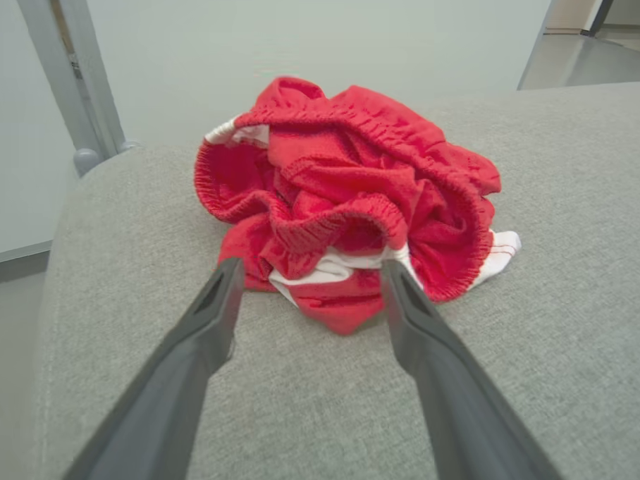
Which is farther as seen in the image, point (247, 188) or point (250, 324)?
point (247, 188)

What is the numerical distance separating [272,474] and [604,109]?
0.52 meters

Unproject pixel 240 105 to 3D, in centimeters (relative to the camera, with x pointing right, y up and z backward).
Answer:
(-14.5, 24.5, -62.0)

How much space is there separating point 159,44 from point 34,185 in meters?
0.31

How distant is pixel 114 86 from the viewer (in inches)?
20.10

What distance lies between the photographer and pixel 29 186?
532 mm

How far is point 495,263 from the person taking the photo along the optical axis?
199 millimetres

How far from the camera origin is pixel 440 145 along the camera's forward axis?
18.0 cm

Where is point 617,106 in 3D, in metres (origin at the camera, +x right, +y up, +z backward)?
(0.365, 0.165, -0.434)

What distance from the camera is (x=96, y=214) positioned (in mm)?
264

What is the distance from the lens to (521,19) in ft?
2.64

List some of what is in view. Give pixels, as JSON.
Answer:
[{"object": "crumpled red white-trimmed garment", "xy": [356, 192]}]

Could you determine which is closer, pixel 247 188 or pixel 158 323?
pixel 158 323

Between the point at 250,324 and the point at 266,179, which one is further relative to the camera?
the point at 266,179

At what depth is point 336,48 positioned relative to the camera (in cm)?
64.3

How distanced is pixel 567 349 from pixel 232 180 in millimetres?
203

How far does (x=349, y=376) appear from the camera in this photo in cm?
15.4

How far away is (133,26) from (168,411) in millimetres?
591
